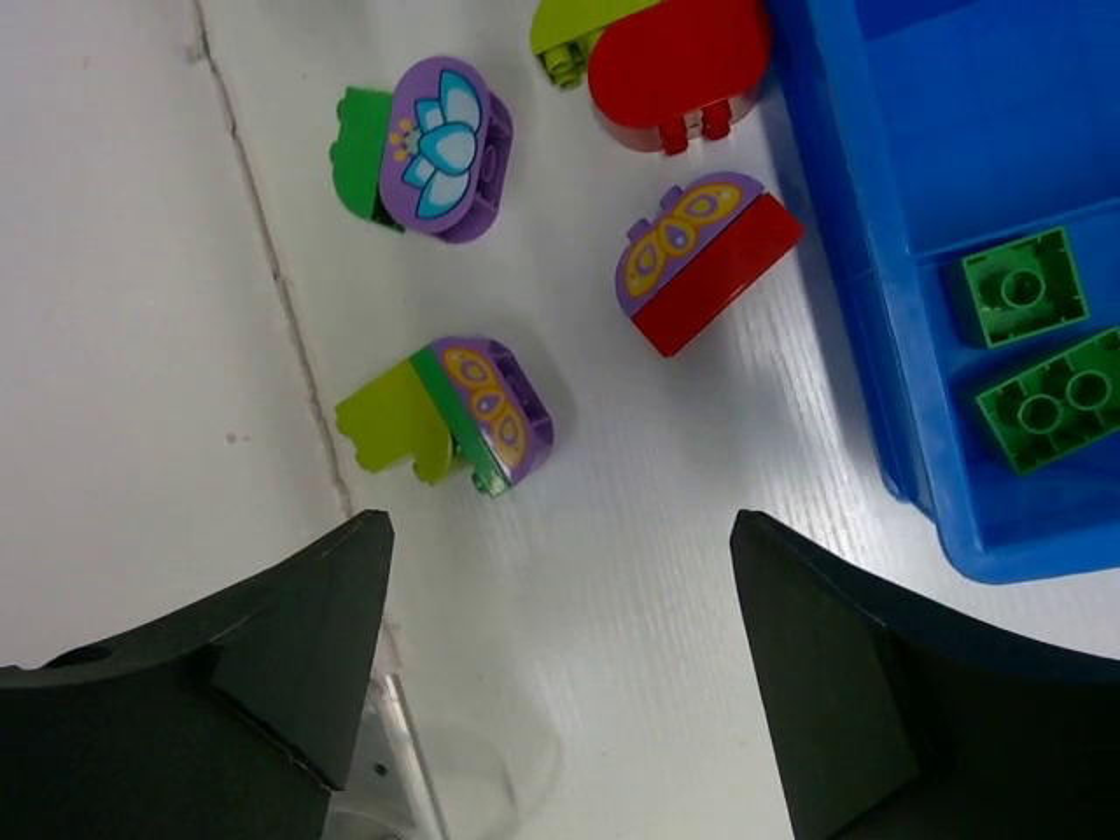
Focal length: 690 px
Which way in the image should the red lego at (721, 231) be dragged so it ends up nearer the green plastic brick at (1059, 406), left or right?
Right.
Using screen coordinates where y increases downward, is the dy needed to move a cursor from the red lego at (721, 231) to the green plastic brick at (1059, 406) negative or positive?
Positive.
If the green plastic brick at (1059, 406) stays put and the red lego at (721, 231) is nudged so they separate, which way is the red lego at (721, 231) nudged, left or right, as the camera sees it?
Left.
Where, right or left, would the blue tray at (958, 121) be in a left-right mirrored copy of the picture?
Left.
Which side of the blue tray at (958, 121) do I nudge, left or right, so it ends up closer to the middle of the image?
Right.
If a gradient fades the image to black at its bottom edge, which of the green plastic brick at (1059, 406) or the red lego at (721, 231) would be dimmed more?
The green plastic brick.
